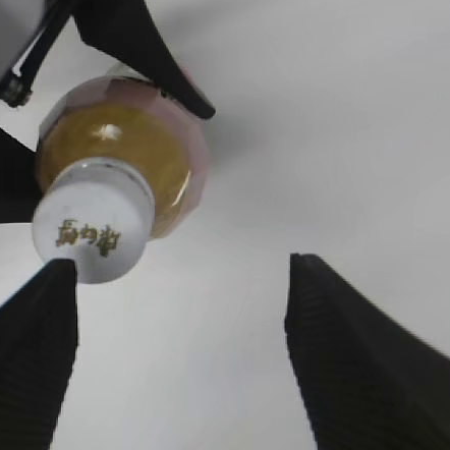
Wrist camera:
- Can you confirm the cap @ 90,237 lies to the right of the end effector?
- no
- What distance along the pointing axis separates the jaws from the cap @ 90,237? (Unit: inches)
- approx. 0.4 inches
